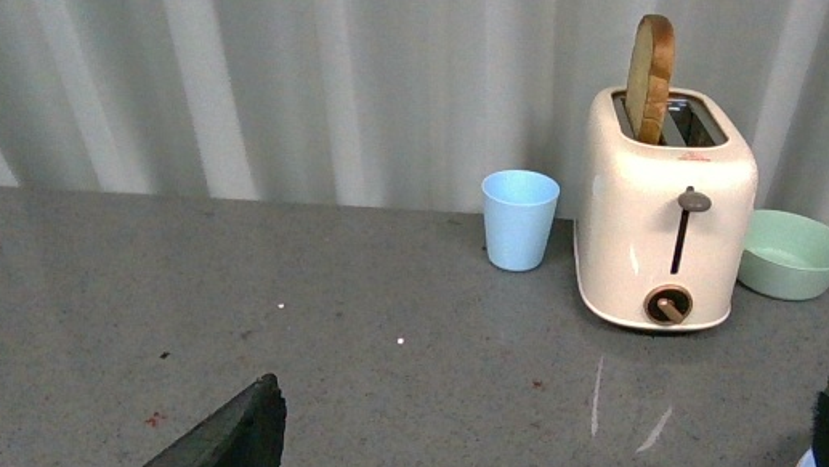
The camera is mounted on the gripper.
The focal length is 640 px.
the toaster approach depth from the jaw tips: 38.2 centimetres.
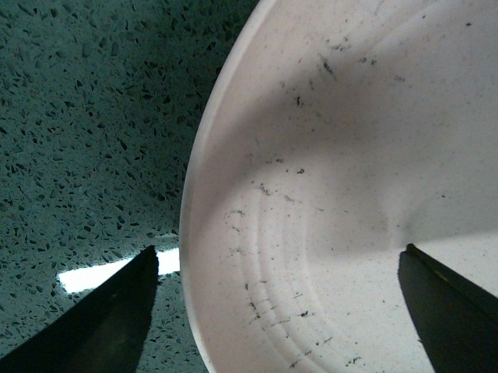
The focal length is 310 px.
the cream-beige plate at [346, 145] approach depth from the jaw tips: 1.7 centimetres.
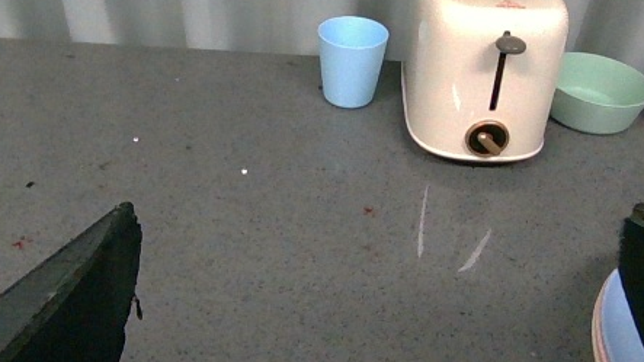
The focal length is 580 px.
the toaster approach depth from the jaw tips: 38.2 centimetres.
